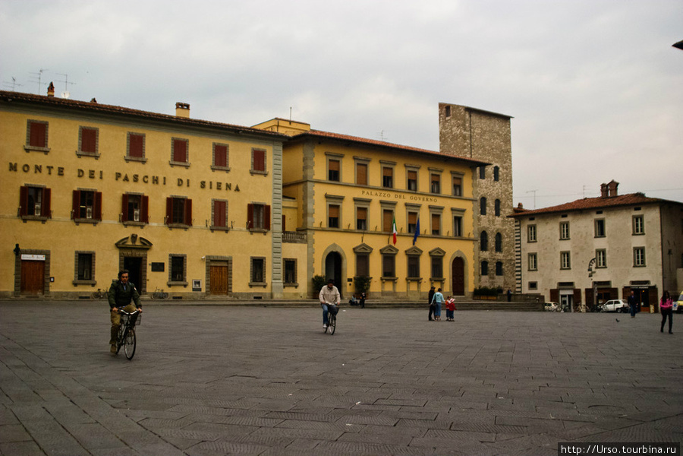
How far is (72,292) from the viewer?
35781 mm

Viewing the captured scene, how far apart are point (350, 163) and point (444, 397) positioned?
1576 inches

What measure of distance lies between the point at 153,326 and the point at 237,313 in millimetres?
9215

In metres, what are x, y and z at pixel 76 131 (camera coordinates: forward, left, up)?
(36.47, 14.08, 5.14)

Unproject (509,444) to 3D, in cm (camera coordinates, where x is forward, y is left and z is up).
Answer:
(608, -149, -192)

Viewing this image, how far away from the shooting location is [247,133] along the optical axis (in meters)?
41.9

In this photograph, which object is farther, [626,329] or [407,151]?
[407,151]

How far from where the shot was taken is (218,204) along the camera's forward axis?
40.8m

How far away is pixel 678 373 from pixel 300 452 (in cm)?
754

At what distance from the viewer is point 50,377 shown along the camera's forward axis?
31.5ft

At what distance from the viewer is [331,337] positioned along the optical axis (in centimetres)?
1747

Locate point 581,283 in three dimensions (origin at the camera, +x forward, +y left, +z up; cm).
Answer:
(5856, -2048, -469)

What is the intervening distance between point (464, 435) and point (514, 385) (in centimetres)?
318

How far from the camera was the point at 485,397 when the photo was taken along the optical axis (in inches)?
330

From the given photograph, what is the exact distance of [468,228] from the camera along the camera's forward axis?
54.5m

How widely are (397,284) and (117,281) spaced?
124 feet

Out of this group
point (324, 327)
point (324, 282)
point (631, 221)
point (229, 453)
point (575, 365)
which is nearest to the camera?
point (229, 453)

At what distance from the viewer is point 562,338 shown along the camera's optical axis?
18.2 meters

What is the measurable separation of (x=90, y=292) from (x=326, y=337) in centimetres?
2289

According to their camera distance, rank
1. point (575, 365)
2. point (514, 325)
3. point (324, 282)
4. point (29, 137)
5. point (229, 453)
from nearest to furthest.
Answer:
point (229, 453) → point (575, 365) → point (514, 325) → point (29, 137) → point (324, 282)

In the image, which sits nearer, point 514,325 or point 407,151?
point 514,325

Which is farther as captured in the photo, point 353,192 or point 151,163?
point 353,192

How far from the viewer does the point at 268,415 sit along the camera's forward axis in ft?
23.8
